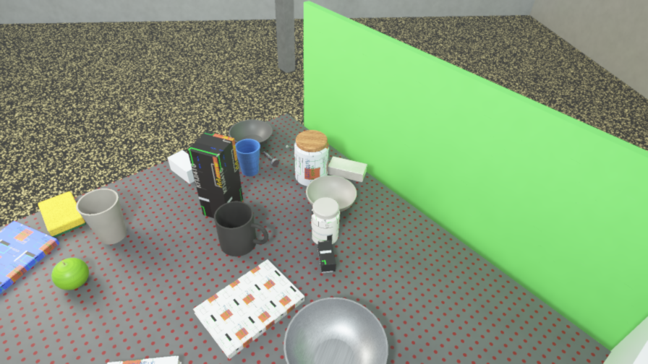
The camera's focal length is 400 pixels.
**Which is closer to the camera if you compare the box near [181, 166] and point [235, 308]?**
Point [235, 308]

**Give me the range from the camera to the jar near [311, 156]. I need it in m.**
About 1.003 meters

**2 meters: is the book near [248, 308] farther than that from the camera? Yes or no?**
No

**How far into the scene is the cup near [248, 159], counting from the camera? I need it in m.**
About 1.053 meters

**Say the depth of point [359, 128]. I need it in m.**
About 1.207 meters

**I'd like the distance from the camera to point [231, 207]. I need it in m.**
About 0.906 meters

**Estimate how far the jar near [311, 156] lies from the box near [181, 166] in the physical scene. I need it in m.**
About 0.346 meters

